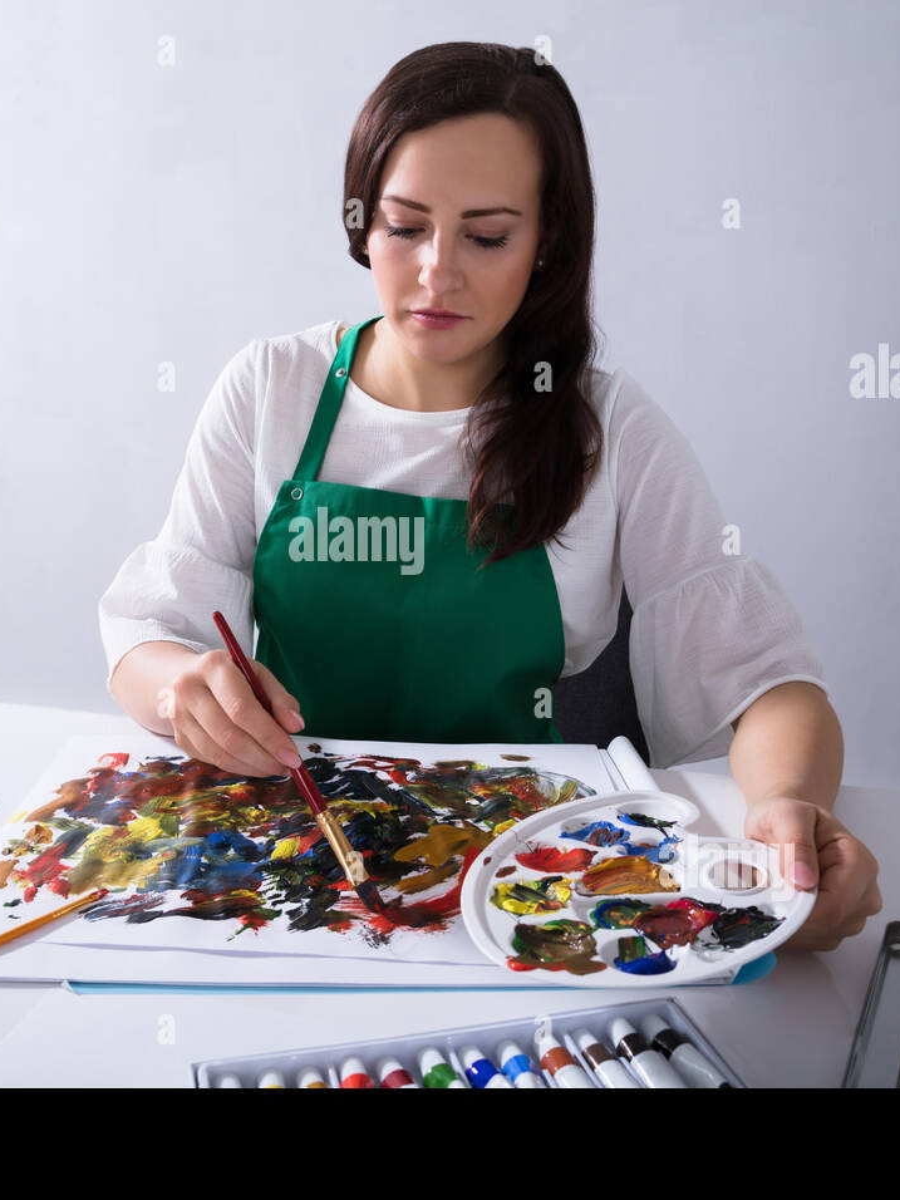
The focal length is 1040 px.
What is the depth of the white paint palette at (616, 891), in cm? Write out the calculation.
Edges: (461, 893), (814, 893)
Actual size ≈ 21.3 cm
Apparent size = 814 − 461 = 353 px
Depth = focal length × actual size ÷ apparent size = 1040 × 21.3 ÷ 353 = 62.8 cm
